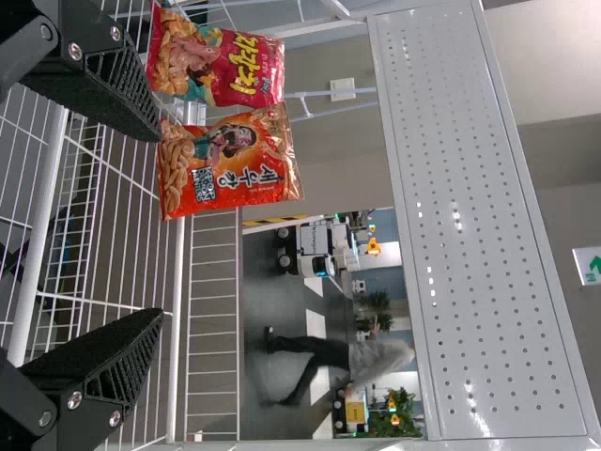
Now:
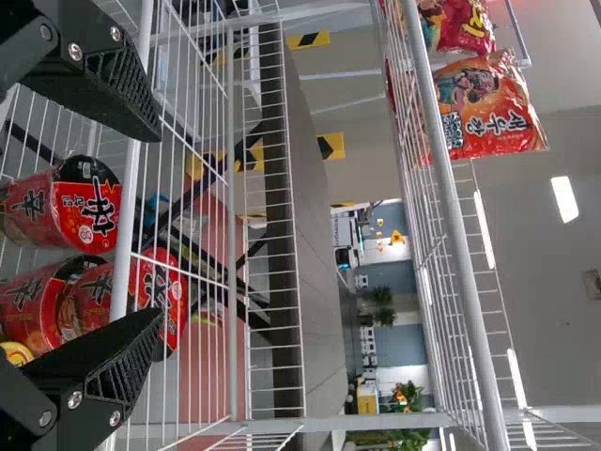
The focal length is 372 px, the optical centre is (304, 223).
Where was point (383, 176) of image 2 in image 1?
[380, 183]
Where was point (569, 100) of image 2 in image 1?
[565, 109]
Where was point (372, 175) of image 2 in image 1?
[369, 182]
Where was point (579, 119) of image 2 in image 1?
[576, 129]
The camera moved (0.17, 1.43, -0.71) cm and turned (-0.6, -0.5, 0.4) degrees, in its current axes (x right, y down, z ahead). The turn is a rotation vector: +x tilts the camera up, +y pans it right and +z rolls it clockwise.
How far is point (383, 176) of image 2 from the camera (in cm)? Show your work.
In image 1: (380, 183)
Lens distortion: small
Corrected for the turn = (380, 183) rotated by (0.6, 0.5, -0.4) degrees = (383, 178)
Parallax in y = 178 - 176 = 2 px, too small to triangulate
Depth by eye ~ 197.2 cm
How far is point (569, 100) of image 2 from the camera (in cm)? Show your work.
In image 1: (565, 109)
Lens distortion: small
Corrected for the turn = (565, 109) rotated by (0.6, 0.5, -0.4) degrees = (570, 102)
Parallax in y = 102 - 100 = 2 px, too small to triangulate
Depth by eye ~ 153.6 cm
